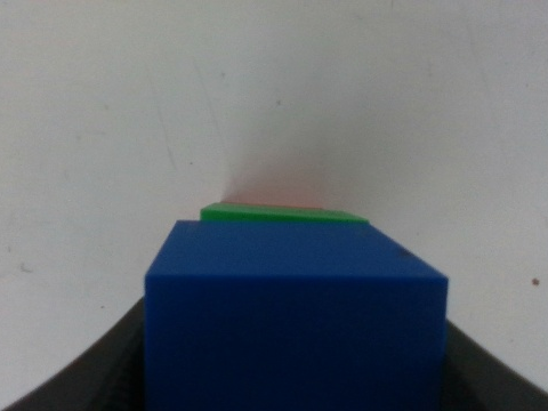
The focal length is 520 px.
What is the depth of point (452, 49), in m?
0.251
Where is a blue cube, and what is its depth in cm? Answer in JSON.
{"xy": [296, 307], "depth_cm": 10.9}
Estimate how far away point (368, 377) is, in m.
0.106
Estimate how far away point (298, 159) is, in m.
0.253
